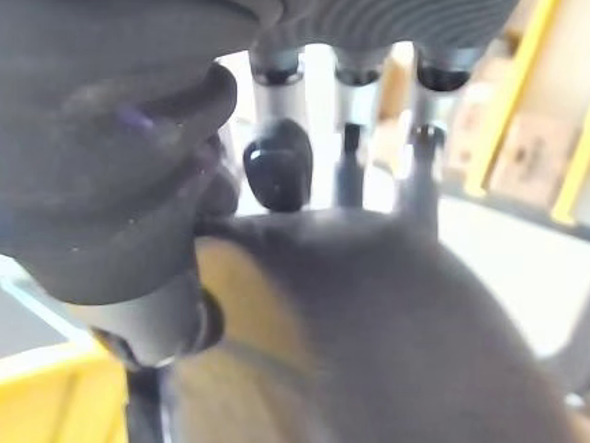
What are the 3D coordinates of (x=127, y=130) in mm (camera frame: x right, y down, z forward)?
(-26, -14, 63)

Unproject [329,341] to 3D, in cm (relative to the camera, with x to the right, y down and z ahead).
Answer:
(0.8, 2.8, 9.9)

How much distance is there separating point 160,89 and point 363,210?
0.078m

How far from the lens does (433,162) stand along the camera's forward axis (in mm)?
161

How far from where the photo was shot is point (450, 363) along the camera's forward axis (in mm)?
100

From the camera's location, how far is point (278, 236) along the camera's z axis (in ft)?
0.380

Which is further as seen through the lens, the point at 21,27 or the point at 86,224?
the point at 86,224

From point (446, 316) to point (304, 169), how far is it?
6.8cm

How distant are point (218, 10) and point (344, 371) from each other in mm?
78

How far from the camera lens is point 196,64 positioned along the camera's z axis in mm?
65

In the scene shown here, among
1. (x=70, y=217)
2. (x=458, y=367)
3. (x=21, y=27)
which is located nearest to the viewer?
(x=21, y=27)

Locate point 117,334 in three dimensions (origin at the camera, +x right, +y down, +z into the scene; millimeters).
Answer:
(-40, 25, 93)

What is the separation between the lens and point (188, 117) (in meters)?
0.069

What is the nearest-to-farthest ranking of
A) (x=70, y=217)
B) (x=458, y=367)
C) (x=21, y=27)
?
(x=21, y=27) → (x=70, y=217) → (x=458, y=367)

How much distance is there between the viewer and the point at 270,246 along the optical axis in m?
0.113

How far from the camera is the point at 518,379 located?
0.336ft

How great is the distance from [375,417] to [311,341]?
0.069 feet

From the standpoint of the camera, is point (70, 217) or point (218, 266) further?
point (218, 266)

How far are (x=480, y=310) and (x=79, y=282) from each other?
95mm

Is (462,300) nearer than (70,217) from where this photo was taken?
No

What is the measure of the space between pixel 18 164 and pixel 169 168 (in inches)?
0.88

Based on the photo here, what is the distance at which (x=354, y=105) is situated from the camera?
15.8cm

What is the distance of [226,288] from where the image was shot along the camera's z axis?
0.114 meters
